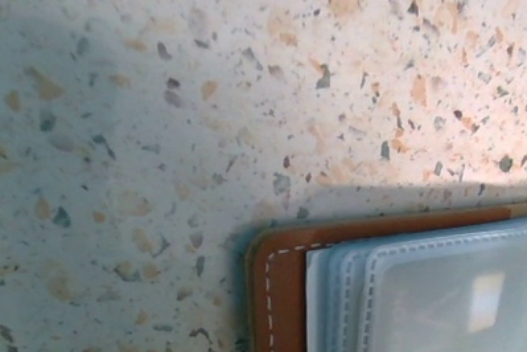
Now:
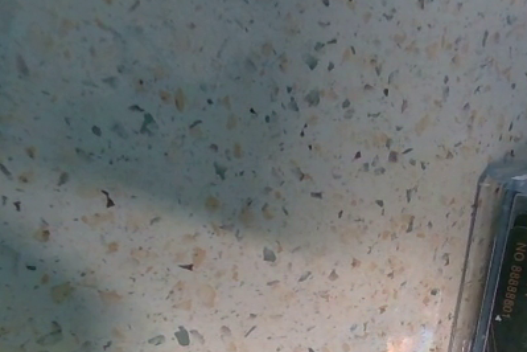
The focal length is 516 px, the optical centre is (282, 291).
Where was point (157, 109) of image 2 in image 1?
out of view
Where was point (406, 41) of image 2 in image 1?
out of view
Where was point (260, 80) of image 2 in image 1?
out of view
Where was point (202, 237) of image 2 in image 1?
out of view
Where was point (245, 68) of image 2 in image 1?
out of view
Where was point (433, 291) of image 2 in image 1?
out of view
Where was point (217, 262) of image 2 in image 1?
out of view
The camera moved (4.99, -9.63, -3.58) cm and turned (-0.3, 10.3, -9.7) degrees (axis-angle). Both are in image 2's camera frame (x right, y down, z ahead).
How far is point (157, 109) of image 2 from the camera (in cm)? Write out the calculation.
Match in image 1: out of view, so can't triangulate
Depth: about 9.2 cm
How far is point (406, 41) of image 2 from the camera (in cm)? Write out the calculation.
Match in image 1: out of view, so can't triangulate
Depth: about 11.6 cm
